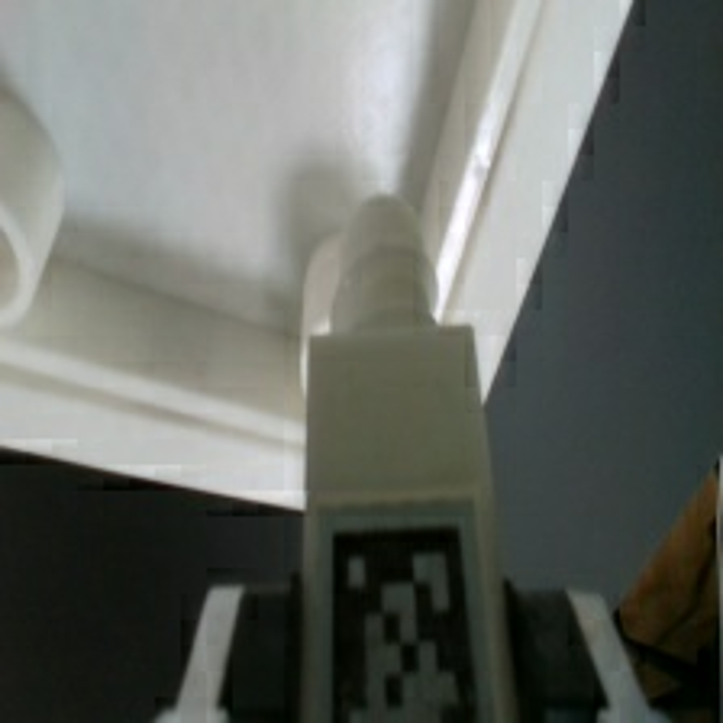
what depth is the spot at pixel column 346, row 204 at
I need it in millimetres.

178 mm from the camera.

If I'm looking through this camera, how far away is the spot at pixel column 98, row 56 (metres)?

The camera is 0.153 m from the spot at pixel column 98, row 56.

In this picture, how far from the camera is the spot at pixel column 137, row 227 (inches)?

Its depth is about 7.0 in.

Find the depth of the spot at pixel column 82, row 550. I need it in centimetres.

It's 25.7 cm away.

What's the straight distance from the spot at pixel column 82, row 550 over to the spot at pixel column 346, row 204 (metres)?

About 0.179 m.

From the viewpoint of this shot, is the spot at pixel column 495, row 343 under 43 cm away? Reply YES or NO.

YES

